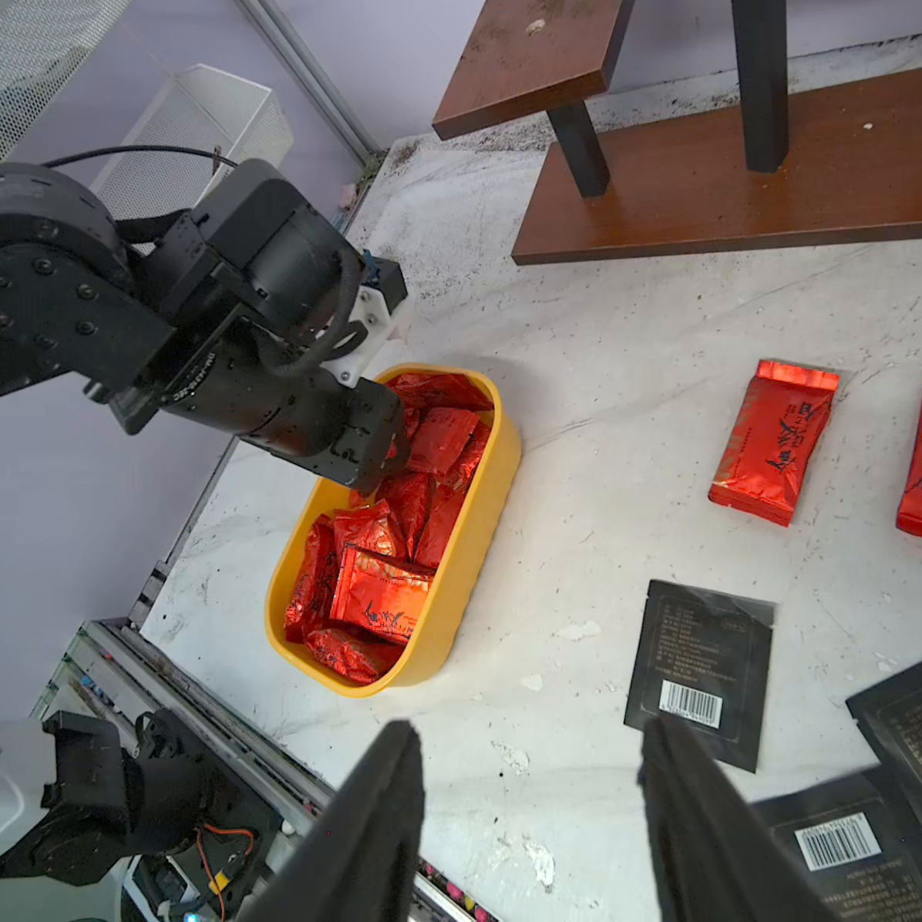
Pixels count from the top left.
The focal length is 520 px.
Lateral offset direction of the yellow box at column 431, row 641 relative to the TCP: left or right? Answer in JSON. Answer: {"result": "left"}
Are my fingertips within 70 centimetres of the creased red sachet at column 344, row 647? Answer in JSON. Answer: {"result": true}
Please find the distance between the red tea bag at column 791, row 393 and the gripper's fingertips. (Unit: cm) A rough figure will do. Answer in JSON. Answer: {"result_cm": 33}
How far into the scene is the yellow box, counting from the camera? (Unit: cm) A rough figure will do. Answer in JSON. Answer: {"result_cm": 37}
